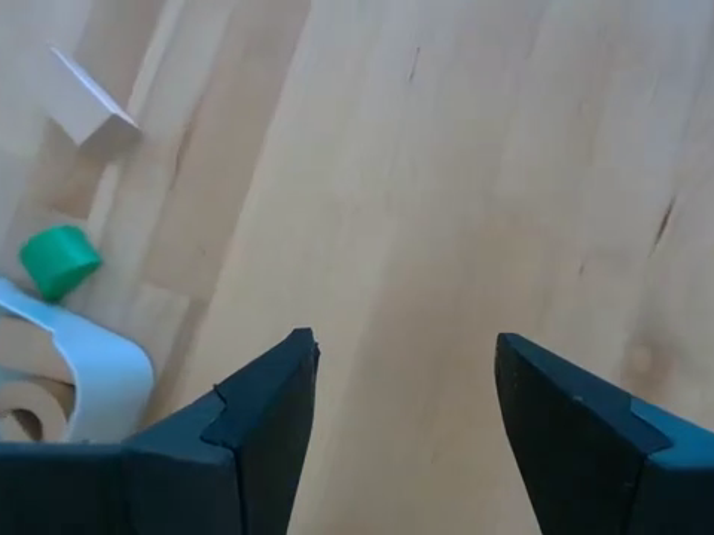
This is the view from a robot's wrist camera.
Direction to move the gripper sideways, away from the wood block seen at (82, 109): right.
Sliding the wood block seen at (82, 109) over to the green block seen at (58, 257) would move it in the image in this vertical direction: down.
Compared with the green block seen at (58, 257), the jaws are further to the right in the image.
